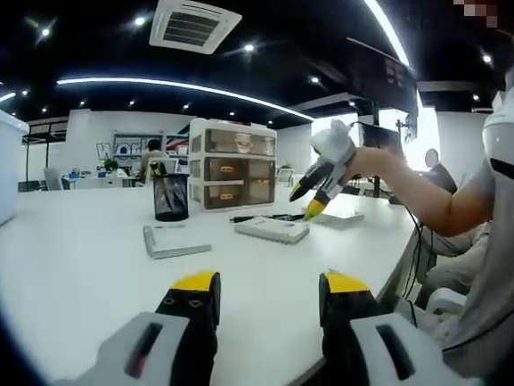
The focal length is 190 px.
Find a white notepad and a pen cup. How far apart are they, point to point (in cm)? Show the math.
White notepad: at (285, 232), depth ~ 28.9 cm
Pen cup: at (170, 187), depth ~ 35.1 cm
Gap in the image plane ~ 24.0 cm
Depth gap = 35.1 - 28.9 = 6.2 cm
Straight-line distance = sqrt(gap in the image plane**2 + depth gap**2) = sqrt(24.0**2 + 6.2**2) = 24.8 cm
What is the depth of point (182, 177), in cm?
37.3
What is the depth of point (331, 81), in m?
3.588
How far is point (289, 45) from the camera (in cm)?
248.6
